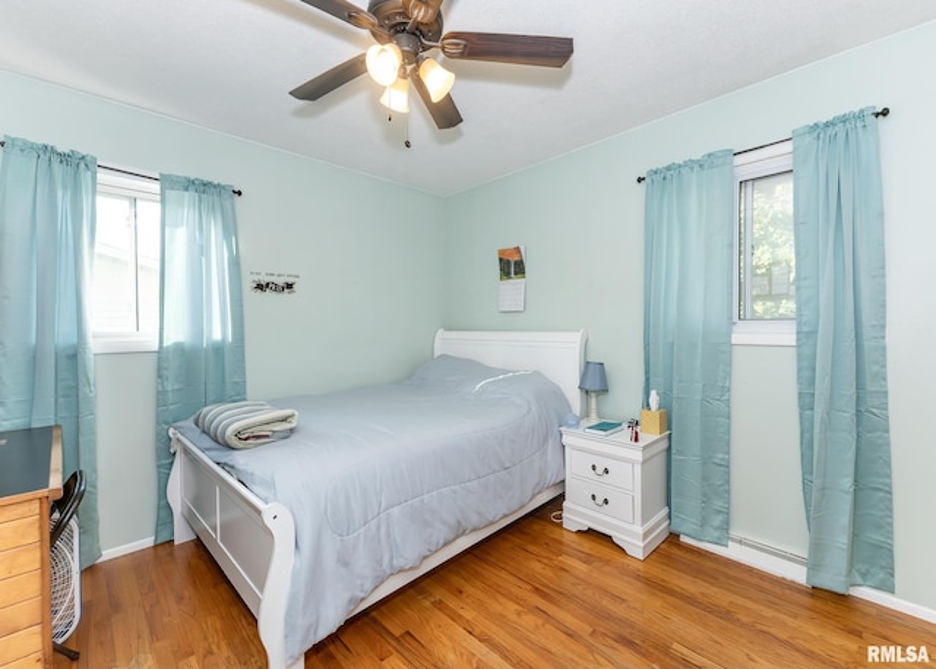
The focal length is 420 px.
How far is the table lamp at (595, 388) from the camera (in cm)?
269.9
